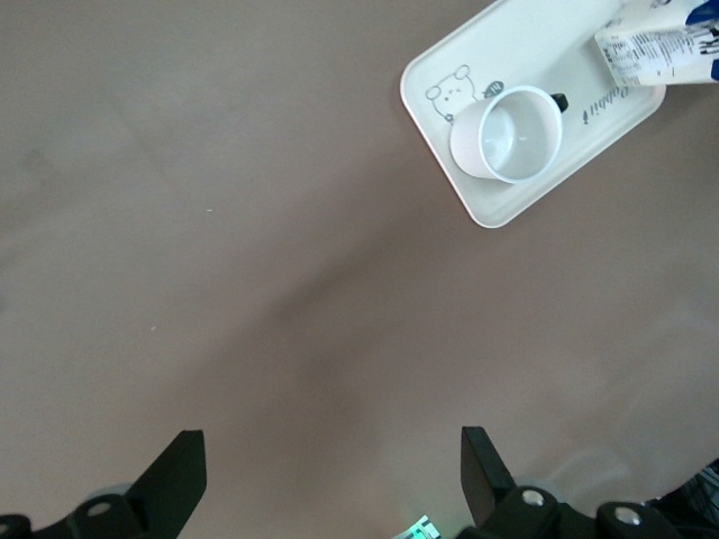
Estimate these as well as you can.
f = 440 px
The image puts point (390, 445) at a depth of 585 mm.
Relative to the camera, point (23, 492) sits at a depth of 491 mm.
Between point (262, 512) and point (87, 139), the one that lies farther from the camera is point (262, 512).
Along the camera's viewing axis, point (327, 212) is 498 mm out.
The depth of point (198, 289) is 485 mm.
